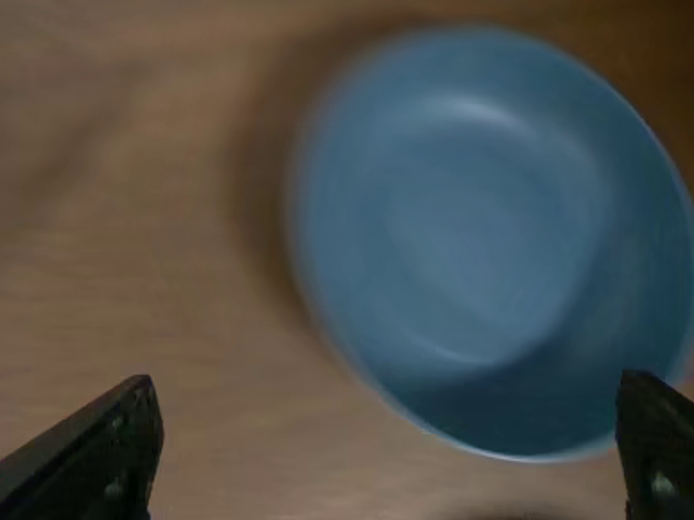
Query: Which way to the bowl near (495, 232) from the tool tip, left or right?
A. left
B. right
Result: B. right
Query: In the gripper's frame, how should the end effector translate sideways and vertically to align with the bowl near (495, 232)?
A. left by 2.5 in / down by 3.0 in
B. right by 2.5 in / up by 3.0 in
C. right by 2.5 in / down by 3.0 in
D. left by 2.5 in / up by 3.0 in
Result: C. right by 2.5 in / down by 3.0 in
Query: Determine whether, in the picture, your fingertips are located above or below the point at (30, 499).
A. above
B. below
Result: A. above
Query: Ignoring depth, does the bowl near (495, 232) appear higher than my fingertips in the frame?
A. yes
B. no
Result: A. yes
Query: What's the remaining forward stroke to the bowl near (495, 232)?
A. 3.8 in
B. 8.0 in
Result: B. 8.0 in
